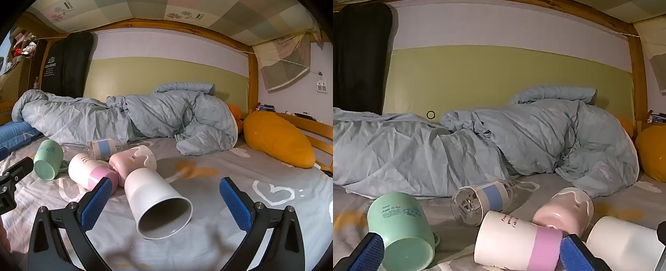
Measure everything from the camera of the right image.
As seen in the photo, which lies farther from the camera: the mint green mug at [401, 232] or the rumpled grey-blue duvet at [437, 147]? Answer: rumpled grey-blue duvet
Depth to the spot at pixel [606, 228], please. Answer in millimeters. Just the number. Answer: 229
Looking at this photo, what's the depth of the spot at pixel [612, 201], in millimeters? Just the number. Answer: 470
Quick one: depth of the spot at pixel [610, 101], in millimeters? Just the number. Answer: 1144
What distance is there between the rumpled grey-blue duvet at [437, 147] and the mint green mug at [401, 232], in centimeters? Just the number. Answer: 33.2
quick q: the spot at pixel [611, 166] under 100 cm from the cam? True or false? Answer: True
